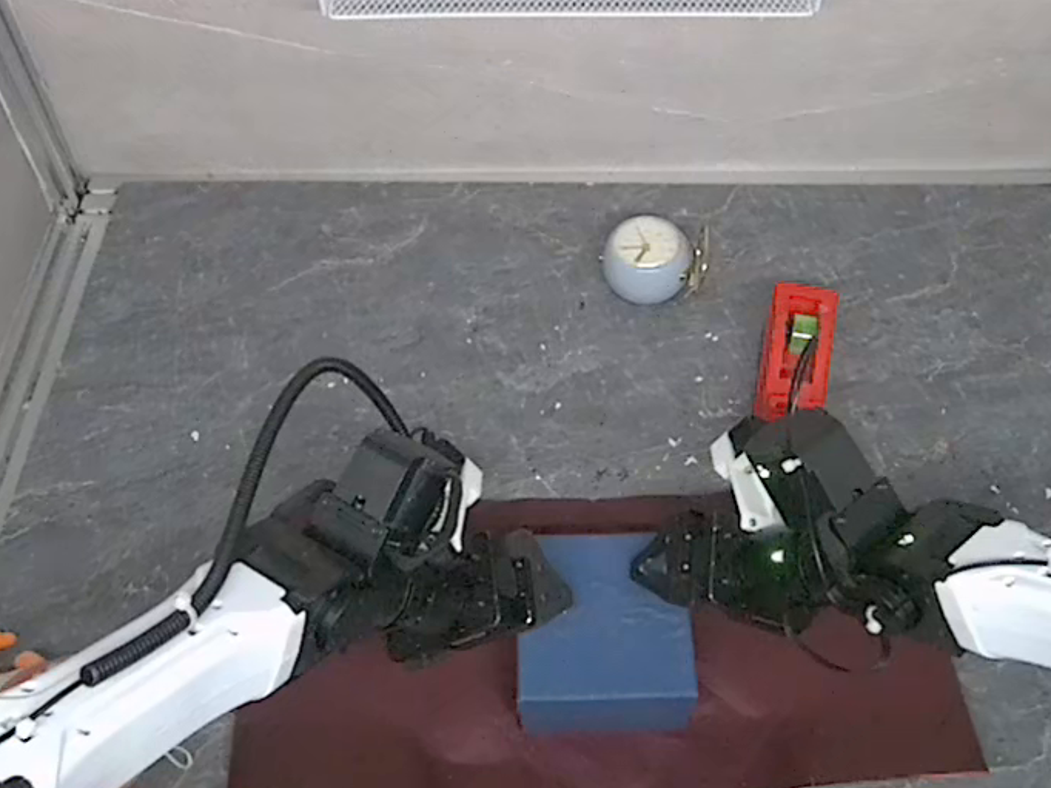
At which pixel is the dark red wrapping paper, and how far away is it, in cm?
(672, 520), 79.9 cm
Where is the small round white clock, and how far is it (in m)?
(646, 258), 1.110 m
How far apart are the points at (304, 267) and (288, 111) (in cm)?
16.9
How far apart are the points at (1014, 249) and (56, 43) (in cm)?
100.5
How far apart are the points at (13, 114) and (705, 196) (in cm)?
72.5
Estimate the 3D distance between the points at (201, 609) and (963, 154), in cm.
98.2
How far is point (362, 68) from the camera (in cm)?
115.3
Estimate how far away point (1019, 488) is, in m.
0.993
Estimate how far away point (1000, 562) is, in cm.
59.4
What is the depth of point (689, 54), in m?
1.150
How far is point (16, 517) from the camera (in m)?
0.983
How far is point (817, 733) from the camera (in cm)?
85.0
